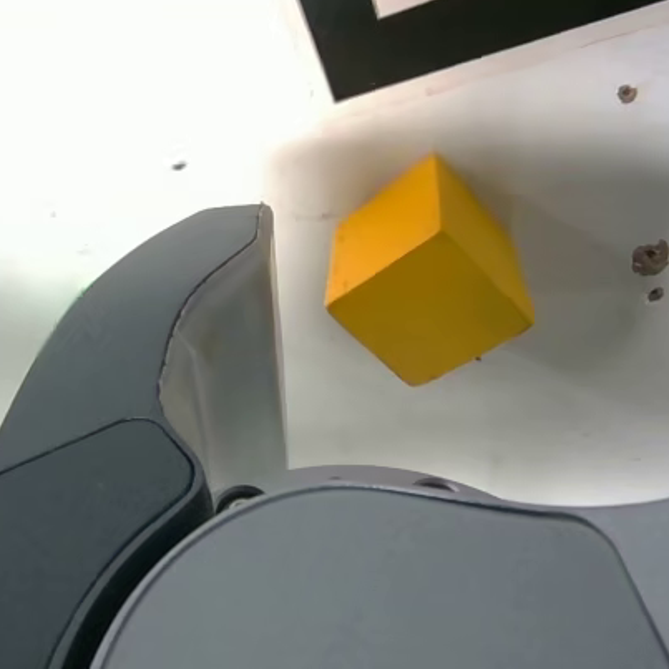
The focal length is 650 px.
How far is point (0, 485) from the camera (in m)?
0.071
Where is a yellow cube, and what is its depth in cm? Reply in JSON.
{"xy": [425, 279], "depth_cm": 16.4}
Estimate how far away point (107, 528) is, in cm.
6.5
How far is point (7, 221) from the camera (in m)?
0.228
